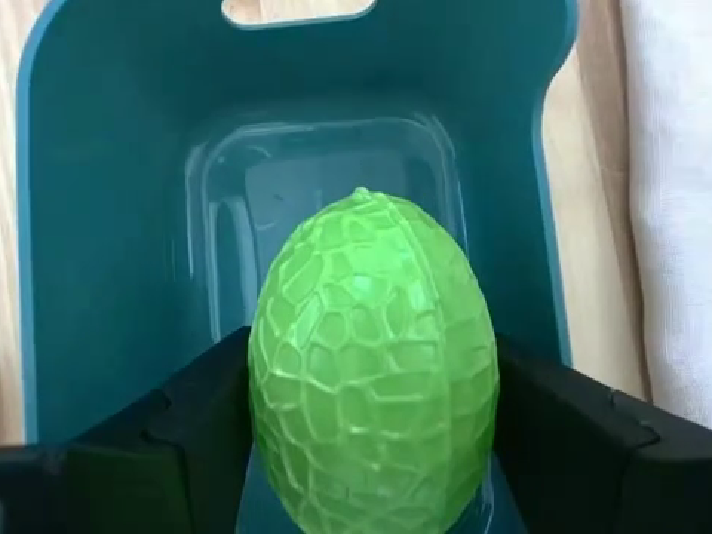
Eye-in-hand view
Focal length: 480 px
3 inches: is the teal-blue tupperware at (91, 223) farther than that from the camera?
Yes.
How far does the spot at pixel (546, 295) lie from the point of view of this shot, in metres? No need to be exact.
0.11 metres.
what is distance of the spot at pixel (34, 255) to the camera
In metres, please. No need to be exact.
0.08 metres.
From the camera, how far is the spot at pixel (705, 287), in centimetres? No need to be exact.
13 centimetres.
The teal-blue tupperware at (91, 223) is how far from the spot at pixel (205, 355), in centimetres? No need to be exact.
4 centimetres.
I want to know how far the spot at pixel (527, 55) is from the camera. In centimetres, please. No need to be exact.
10 centimetres.
